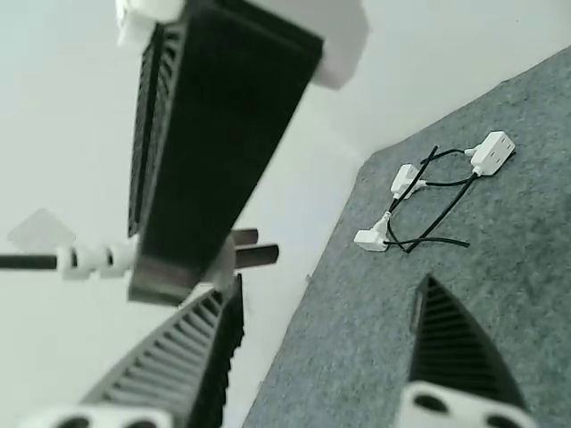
| closer one (the spot at pixel (363, 123), the spot at pixel (479, 114)) | the spot at pixel (479, 114) |
| the spot at pixel (20, 127) range from camera | 547 millimetres |
| 3D dist the spot at pixel (442, 157) to the spot at pixel (543, 107) | 148 millimetres |
